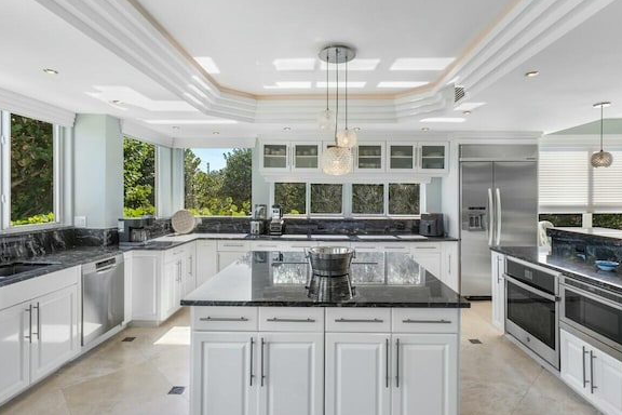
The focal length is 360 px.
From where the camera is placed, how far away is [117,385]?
2823 millimetres

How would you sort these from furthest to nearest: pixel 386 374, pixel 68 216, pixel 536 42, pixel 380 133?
pixel 380 133 → pixel 68 216 → pixel 536 42 → pixel 386 374

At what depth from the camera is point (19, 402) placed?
2.60 metres

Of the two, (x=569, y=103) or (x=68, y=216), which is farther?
(x=68, y=216)

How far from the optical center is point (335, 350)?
75.7 inches

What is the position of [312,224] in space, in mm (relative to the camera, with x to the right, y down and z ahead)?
(30, 261, 5654)

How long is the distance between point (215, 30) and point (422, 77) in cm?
203

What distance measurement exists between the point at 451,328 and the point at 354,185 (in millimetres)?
4002

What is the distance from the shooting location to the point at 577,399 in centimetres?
253

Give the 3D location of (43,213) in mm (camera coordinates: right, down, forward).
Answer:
(-2799, 63, 3913)

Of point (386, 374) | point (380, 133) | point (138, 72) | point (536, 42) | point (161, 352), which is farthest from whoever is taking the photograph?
point (380, 133)

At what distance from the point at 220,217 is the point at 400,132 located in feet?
9.92

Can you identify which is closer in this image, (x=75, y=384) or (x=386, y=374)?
(x=386, y=374)

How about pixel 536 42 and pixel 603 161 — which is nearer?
pixel 536 42

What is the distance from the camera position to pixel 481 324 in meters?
4.05

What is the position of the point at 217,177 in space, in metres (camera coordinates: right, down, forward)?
(-1.48, -0.47, 5.84)

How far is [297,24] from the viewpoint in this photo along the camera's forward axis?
2.50 meters

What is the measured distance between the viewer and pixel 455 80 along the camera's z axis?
339 centimetres

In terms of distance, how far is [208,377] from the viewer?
195 cm

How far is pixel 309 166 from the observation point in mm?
5265

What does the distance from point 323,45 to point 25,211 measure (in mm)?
3307

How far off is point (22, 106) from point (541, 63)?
173 inches

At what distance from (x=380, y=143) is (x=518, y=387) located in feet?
11.3
